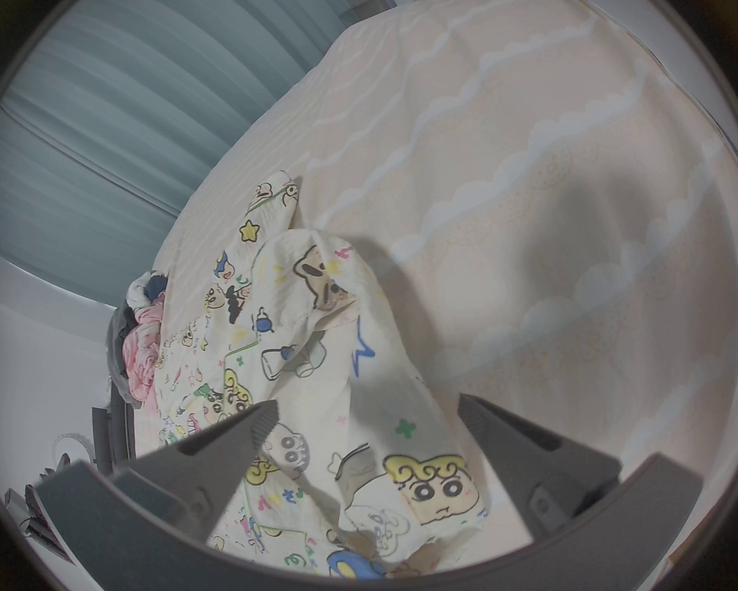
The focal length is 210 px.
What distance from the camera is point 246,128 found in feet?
2.91

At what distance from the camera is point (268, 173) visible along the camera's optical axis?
0.31 meters

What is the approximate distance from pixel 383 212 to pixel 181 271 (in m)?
0.60

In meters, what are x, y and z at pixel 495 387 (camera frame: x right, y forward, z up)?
(0.063, 0.088, -0.045)

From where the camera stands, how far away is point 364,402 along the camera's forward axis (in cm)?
8.7

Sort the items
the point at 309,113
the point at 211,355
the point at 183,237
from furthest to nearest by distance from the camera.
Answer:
the point at 183,237, the point at 309,113, the point at 211,355

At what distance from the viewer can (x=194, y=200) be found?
2.495 feet

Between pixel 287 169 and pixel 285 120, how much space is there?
0.31 meters

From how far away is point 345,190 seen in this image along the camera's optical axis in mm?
181

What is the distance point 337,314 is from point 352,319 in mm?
11

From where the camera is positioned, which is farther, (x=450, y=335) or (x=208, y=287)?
(x=208, y=287)

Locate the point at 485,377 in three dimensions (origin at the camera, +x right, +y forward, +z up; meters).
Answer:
(0.058, 0.092, -0.041)

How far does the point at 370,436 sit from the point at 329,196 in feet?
0.65

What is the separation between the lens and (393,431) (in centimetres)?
7.8

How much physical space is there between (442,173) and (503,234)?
0.06 m

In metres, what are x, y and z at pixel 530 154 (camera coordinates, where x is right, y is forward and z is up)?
(0.089, 0.084, 0.077)

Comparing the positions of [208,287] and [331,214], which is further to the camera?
[208,287]

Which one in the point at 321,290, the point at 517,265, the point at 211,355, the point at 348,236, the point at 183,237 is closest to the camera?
the point at 517,265

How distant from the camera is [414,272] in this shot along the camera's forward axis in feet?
0.42

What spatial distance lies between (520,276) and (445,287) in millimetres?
40

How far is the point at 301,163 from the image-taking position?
0.829 feet

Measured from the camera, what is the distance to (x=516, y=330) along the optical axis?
3.46 inches

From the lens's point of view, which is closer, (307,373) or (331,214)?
(307,373)
